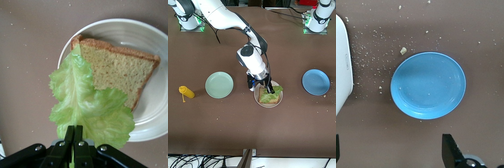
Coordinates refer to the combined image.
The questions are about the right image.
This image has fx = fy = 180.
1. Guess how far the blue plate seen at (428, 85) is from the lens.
It's 475 millimeters away.
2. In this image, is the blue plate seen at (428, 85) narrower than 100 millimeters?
No
